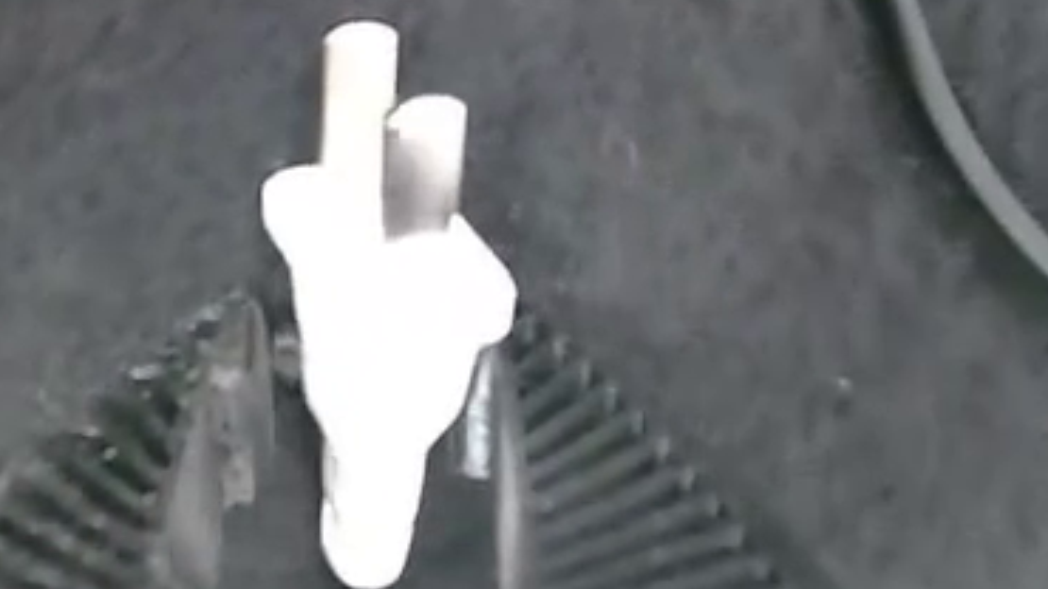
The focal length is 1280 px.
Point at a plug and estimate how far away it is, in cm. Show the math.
Pixel: (386, 287)
Endpoints: (294, 319), (511, 279)
Size in pixels = √((511 - 294)² + (319 - 279)²) = 221 px
Real size ≈ 2.0 cm
Distance = focal length × real size / size in pixels = 1280 × 2.0 / 221 = 11.6 cm
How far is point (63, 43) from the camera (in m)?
0.109
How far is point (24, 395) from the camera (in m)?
0.119
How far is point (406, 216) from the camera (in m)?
0.113
